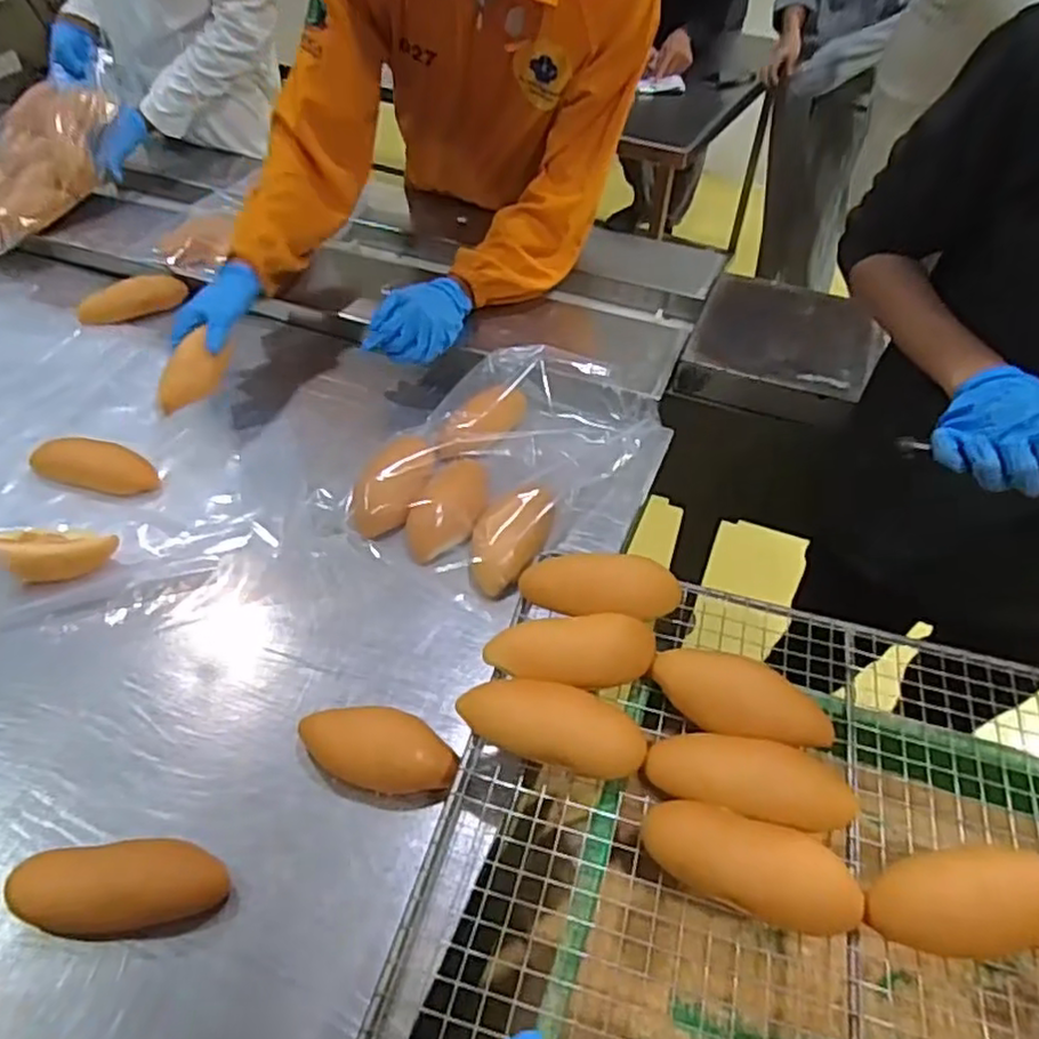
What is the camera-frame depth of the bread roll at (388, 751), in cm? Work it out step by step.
Edges: (305, 751), (454, 752)
Physical span across the line of sight ≈ 12.6 cm
Apparent span = √((454 − 305)² + (752 − 751)²) = 149 px
Focal length ≈ 740 px
Distance = focal length × physical span ÷ apparent span = 740 × 12.6 ÷ 149 = 62.6 cm
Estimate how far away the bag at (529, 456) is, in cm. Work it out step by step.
Edges: (396, 437), (619, 548)
Physical span across the line of sight ≈ 29.0 cm
Apparent span = √((619 − 396)² + (548 − 437)²) = 249 px
Distance = focal length × physical span ÷ apparent span = 740 × 29.0 ÷ 249 = 86.2 cm
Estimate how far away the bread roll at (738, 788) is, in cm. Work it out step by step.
Edges: (647, 751), (857, 806)
Physical span across the line of sight ≈ 16.0 cm
Apparent span = √((857 − 647)² + (806 − 751)²) = 217 px
Distance = focal length × physical span ÷ apparent span = 740 × 16.0 ÷ 217 = 54.6 cm
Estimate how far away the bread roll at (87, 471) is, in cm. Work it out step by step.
Edges: (31, 453), (160, 480)
Physical span across the line of sight ≈ 15.2 cm
Apparent span = √((160 − 31)² + (480 − 453)²) = 132 px
Distance = focal length × physical span ÷ apparent span = 740 × 15.2 ÷ 132 = 85.2 cm
